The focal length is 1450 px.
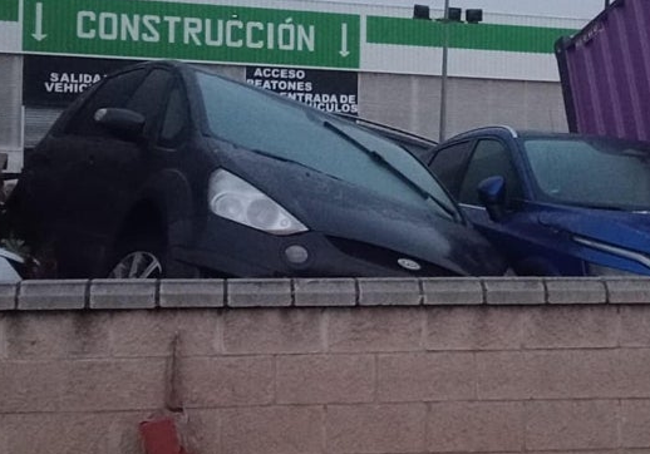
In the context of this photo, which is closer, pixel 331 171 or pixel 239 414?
pixel 239 414

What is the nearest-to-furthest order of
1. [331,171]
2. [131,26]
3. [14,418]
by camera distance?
1. [14,418]
2. [331,171]
3. [131,26]

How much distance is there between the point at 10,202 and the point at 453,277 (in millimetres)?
4232

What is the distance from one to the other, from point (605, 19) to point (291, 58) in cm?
3167

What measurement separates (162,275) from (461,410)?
146cm

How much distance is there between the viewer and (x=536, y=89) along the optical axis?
44.6m

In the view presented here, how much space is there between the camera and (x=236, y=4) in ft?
139

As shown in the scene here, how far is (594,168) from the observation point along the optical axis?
8407 millimetres

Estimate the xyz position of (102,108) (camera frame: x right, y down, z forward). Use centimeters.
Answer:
(-131, -70, 849)

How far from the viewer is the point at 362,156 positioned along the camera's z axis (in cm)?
778

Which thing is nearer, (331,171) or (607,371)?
(607,371)

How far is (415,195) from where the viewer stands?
7.62 metres

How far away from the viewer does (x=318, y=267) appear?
6150mm

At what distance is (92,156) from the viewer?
7.95m

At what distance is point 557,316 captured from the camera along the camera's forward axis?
19.1ft

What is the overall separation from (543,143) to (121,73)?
2.59 m

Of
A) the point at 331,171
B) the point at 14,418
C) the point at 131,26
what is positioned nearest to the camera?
the point at 14,418

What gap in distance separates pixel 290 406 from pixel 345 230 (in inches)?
41.8

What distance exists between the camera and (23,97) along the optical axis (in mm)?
39608

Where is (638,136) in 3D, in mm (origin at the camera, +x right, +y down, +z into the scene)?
(2278, -664, 10581)

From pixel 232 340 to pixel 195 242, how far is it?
0.76 meters

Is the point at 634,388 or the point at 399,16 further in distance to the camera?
the point at 399,16

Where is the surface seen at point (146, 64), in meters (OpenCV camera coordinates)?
(-1.05, -0.95, 8.43)
